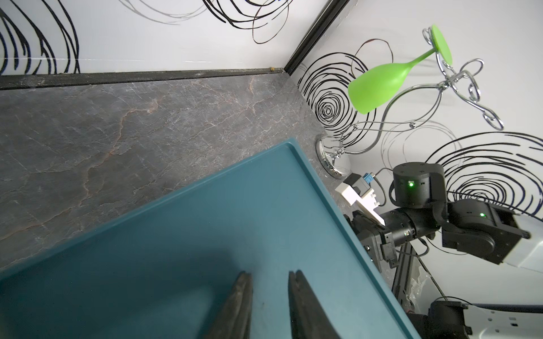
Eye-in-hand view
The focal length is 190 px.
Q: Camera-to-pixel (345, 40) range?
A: approx. 0.613 m
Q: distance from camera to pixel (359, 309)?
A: approx. 0.134 m
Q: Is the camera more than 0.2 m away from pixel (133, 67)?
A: yes
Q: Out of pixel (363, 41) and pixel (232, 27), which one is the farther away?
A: pixel (363, 41)
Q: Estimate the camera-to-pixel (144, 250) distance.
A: approx. 0.092 m
